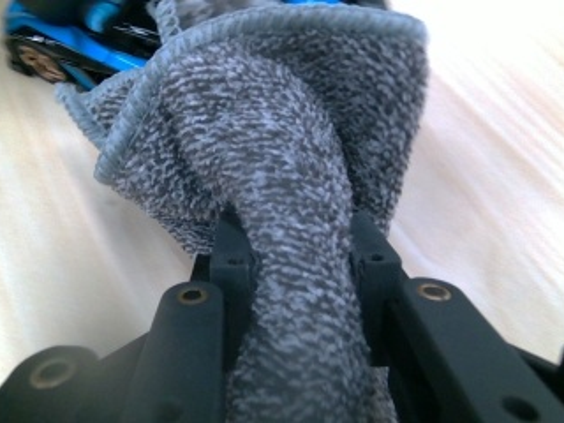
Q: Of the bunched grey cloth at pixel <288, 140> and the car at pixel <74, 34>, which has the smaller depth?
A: the bunched grey cloth
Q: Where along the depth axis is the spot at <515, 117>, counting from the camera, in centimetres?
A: 16.2cm
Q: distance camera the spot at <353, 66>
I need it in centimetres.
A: 8.4cm
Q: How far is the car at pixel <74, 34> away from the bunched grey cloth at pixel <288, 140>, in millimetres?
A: 107mm
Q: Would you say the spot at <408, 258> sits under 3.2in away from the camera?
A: nope
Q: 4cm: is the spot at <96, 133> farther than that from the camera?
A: yep
